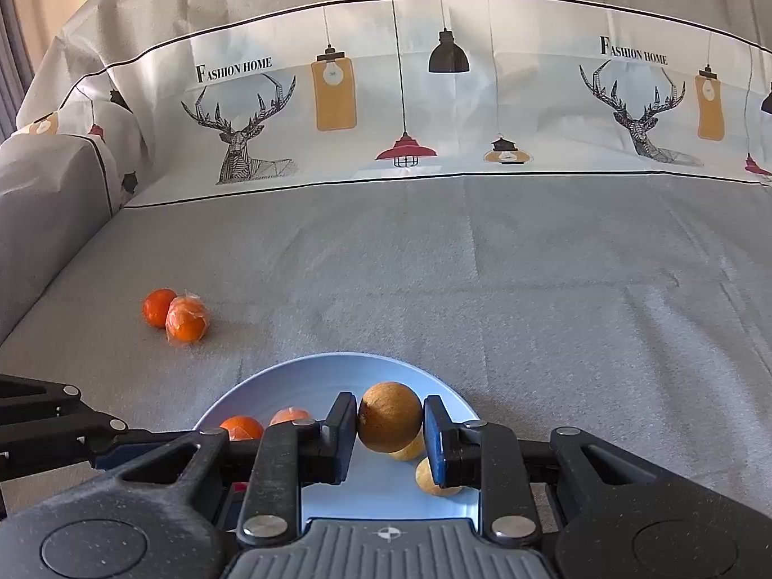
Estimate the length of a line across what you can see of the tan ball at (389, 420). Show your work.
Physical size ≈ 2.3 cm
Endpoints: (385, 452), (395, 382)
Apparent size = √((395 - 385)² + (452 - 382)²) = 71 px
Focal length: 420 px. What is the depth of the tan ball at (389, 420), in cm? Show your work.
Distance = focal length × physical size / apparent size = 420 × 2.3 / 71 = 13.6 cm
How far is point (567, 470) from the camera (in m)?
0.075
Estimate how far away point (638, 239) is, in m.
0.386
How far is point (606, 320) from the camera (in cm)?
31.9
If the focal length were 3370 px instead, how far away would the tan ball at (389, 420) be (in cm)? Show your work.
Distance = focal length × physical size / apparent size = 3370 × 2.3 / 71 = 109.2 cm
